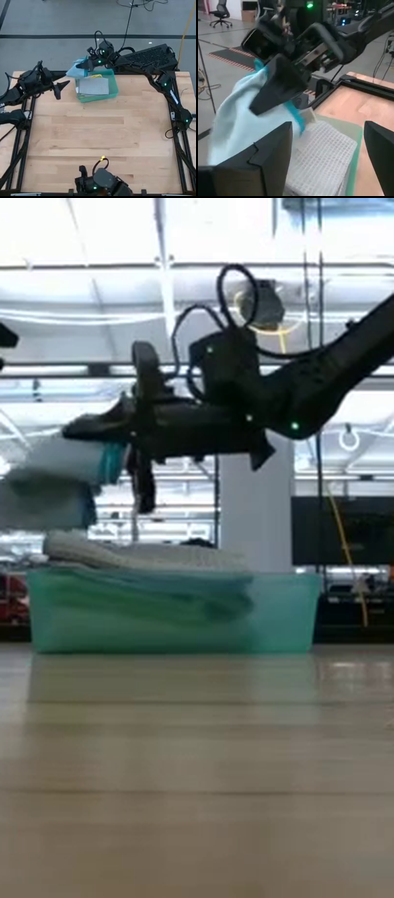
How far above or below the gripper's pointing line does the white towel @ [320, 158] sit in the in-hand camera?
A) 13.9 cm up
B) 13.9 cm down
B) 13.9 cm down
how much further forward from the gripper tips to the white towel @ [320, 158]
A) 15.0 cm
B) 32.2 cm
A) 15.0 cm
